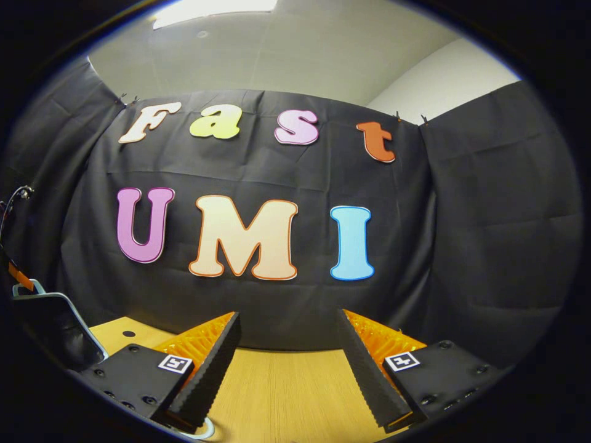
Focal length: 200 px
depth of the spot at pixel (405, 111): 142.1 centimeters
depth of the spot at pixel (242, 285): 59.9 centimeters
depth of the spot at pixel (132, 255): 52.8 centimeters
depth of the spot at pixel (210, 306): 56.8 centimeters
